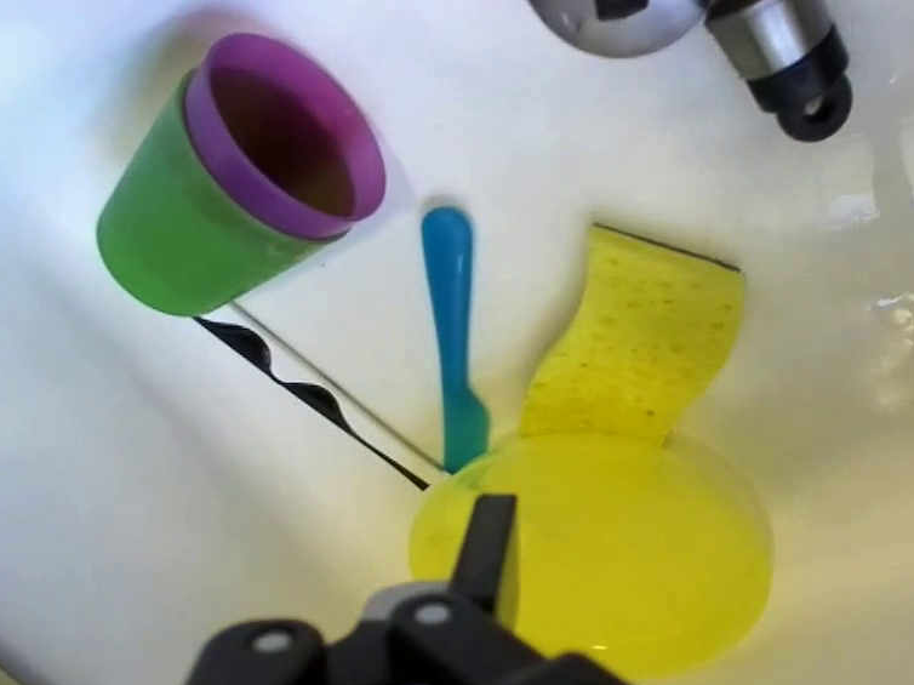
1. Which is the closer of the two, the yellow sponge or the plate?
It's the yellow sponge.
2. Any idea how wide the yellow sponge is?
roughly 0.069m
3. Can you measure the blue knife at (x=450, y=329) to the yellow sponge at (x=639, y=332)?
Best guess: 0.091m.
4. How far back from the lens is the blue knife?
Around 0.415m.
